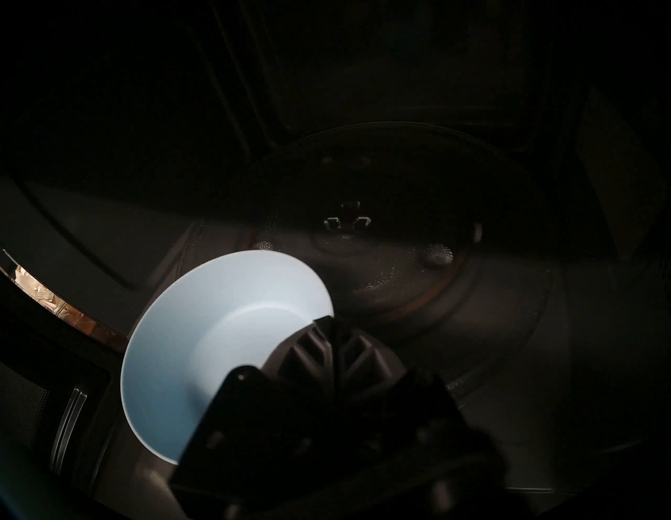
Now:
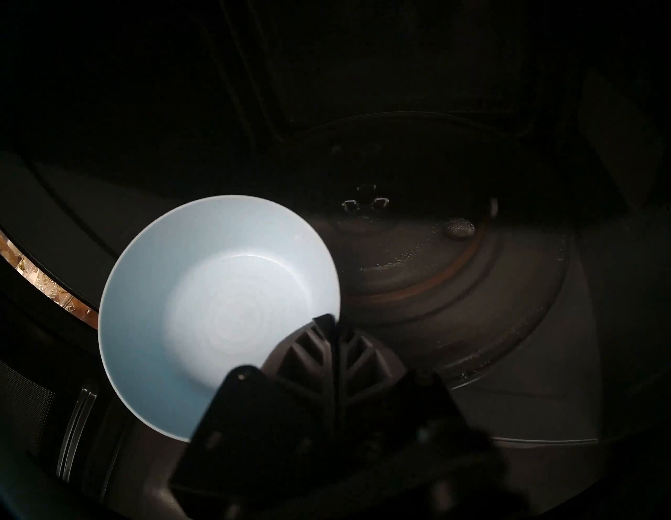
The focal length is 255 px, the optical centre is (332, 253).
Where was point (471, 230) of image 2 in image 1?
[449, 258]
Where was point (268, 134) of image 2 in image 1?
[262, 143]
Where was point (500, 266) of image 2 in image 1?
[475, 297]
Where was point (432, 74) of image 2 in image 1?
[428, 85]
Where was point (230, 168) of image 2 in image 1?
[222, 178]
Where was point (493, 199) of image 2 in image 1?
[477, 224]
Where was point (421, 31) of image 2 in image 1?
[417, 40]
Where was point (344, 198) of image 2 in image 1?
[327, 215]
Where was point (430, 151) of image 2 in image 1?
[419, 167]
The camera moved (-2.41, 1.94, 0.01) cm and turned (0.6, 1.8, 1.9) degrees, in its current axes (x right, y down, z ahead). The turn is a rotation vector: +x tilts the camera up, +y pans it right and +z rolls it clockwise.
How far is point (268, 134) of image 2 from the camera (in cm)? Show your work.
Same point in image 1: (262, 143)
Lens distortion: small
Without the rotation = (262, 143) rotated by (-0.6, -1.8, -1.9) degrees = (250, 148)
Parallax in x = 250 - 268 = -18 px
Pixels from centre = 250 - 332 = -82 px
Depth = (focal length * move right - pixels from centre * move ahead) / parallax = (255 * (-2.41) - (-82) * 0.01) / (-18) = (-614.55 - (-0.82)) / (-18) = -613.73 / (-18) = 34.1 cm
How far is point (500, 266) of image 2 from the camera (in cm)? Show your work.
Same point in image 1: (475, 297)
Lens distortion: too large to triangulate
Depth: about 16.4 cm
